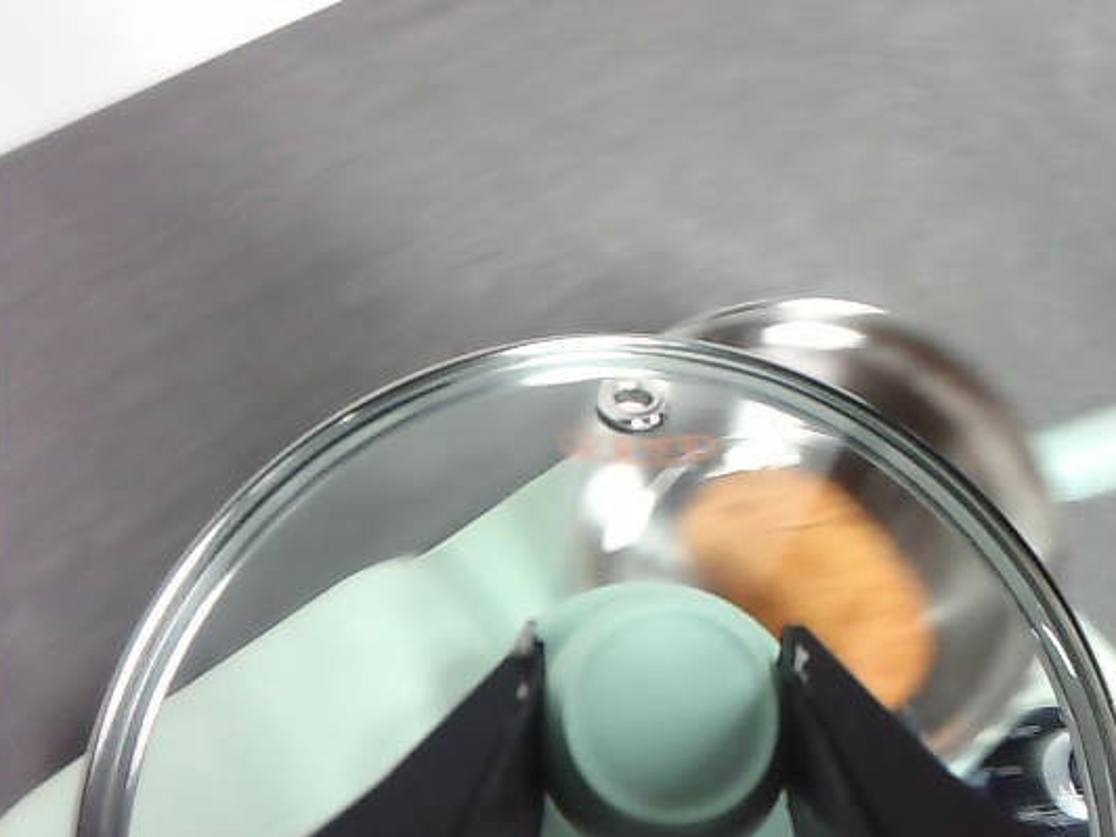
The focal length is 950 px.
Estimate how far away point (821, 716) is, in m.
0.10
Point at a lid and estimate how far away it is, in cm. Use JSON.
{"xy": [663, 500], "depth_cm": 18.1}
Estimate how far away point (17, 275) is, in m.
0.45
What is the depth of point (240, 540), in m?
0.15
